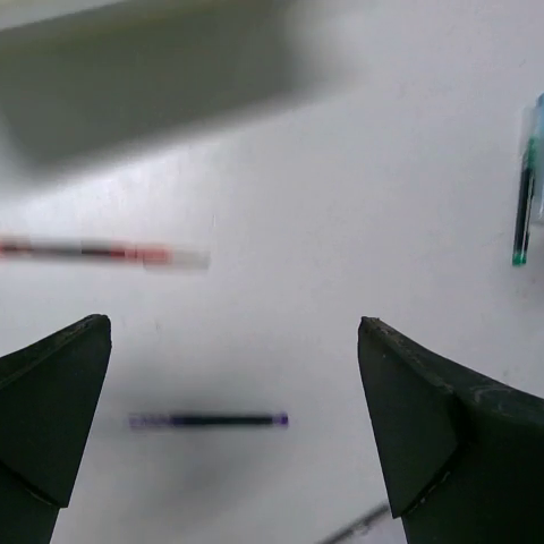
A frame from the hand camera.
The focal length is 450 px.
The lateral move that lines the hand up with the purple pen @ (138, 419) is 7 centimetres to the left.
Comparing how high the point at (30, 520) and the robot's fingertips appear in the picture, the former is lower.
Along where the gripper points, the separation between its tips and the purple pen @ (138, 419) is 3 centimetres.
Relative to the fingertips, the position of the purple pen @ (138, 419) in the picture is lower.
